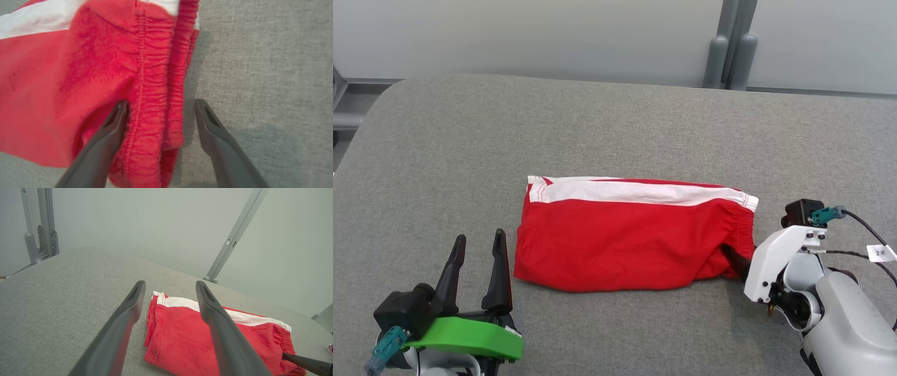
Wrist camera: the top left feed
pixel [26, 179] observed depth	153 mm
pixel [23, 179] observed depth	155 mm
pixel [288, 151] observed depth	88 mm
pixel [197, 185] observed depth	100 mm
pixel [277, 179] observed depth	88 mm
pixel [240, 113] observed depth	98 mm
